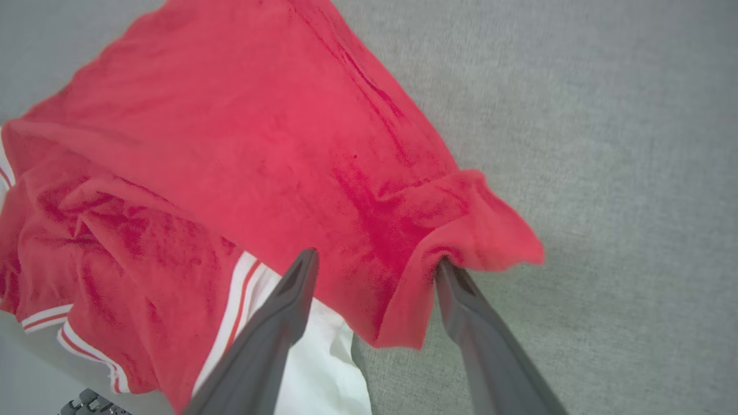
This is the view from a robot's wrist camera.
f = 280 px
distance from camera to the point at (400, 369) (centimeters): 17.1
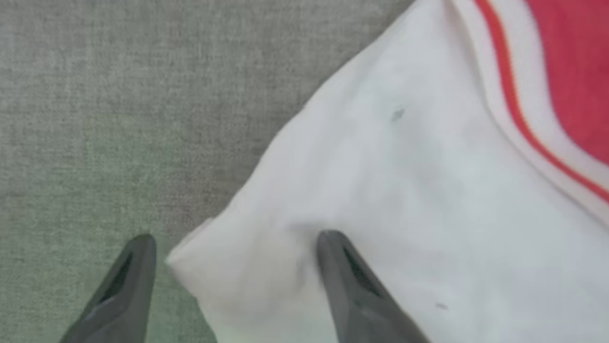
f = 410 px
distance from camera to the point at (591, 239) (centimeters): 12.3
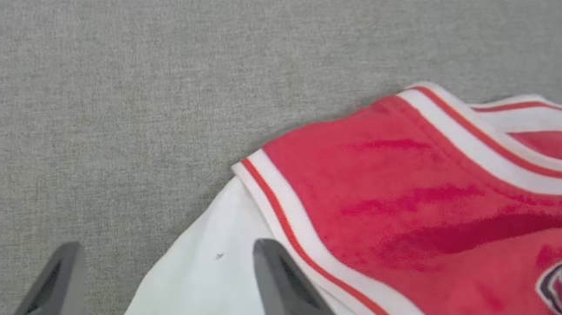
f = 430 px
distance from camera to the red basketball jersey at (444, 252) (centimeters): 20.5
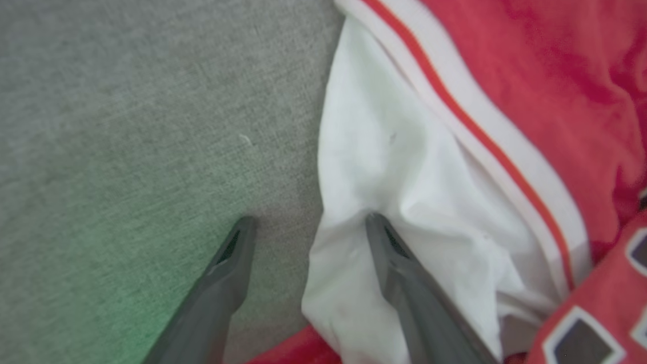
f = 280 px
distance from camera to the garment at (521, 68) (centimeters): 10.9
